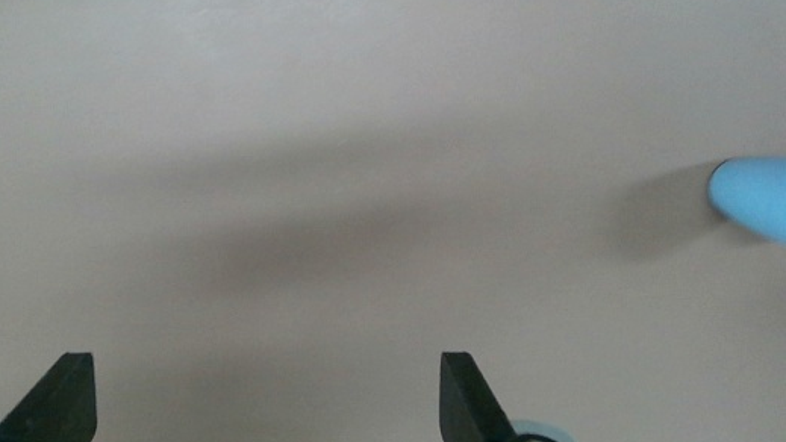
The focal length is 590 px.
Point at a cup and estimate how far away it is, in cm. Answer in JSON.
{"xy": [753, 196], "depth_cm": 50.1}
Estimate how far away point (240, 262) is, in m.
0.547
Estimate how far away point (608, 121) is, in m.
0.545
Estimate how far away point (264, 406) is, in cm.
57.0
